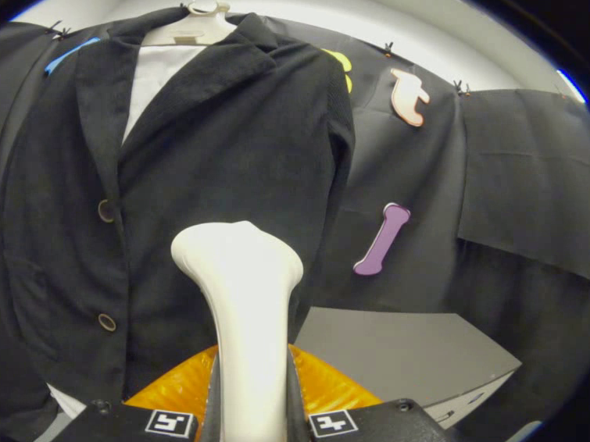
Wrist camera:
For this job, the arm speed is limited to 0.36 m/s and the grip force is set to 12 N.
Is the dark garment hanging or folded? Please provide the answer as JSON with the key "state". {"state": "hanging"}
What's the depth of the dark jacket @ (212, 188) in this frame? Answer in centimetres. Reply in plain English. The dark jacket @ (212, 188) is at a depth of 21.1 centimeters.
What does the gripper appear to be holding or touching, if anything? The gripper appears to be holding a smooth white object with a wide, rounded top.
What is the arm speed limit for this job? 0.36 m/s
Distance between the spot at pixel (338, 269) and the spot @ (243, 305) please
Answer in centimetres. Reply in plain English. Measured in 3D, the distance from the spot at pixel (338, 269) to the spot @ (243, 305) is 73.1 centimeters.
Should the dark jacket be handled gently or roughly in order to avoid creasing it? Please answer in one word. Gently
